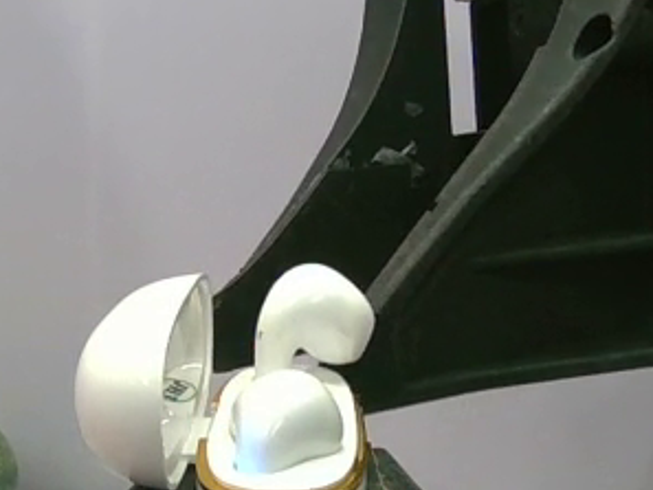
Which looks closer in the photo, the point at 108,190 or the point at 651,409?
the point at 651,409

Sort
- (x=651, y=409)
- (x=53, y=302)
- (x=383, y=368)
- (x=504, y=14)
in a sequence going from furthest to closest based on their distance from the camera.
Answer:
(x=53, y=302)
(x=651, y=409)
(x=504, y=14)
(x=383, y=368)

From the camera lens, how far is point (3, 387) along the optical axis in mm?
883

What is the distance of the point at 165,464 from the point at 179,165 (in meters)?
0.685

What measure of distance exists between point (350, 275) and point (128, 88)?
1.991 feet

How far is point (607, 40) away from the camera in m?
0.169

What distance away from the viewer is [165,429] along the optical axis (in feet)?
0.365

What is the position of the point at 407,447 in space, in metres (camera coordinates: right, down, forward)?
(0.075, 0.186, 0.781)

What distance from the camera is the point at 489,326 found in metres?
0.163

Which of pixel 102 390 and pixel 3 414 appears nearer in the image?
pixel 102 390

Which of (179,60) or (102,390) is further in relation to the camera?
(179,60)

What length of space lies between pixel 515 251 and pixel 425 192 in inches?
2.60

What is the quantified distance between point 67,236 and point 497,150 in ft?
2.357

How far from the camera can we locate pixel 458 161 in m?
0.233

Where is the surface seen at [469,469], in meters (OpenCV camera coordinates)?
(0.130, 0.204, 0.771)

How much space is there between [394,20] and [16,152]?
0.670 m

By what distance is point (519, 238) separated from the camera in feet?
0.541

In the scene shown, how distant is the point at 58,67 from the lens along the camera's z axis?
0.791 m

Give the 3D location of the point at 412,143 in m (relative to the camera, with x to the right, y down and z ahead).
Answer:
(0.022, -0.025, 0.227)

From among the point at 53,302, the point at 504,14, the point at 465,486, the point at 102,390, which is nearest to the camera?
the point at 102,390

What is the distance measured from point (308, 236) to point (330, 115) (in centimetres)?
53.7

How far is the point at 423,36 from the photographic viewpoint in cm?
22.9

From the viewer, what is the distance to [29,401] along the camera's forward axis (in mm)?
878
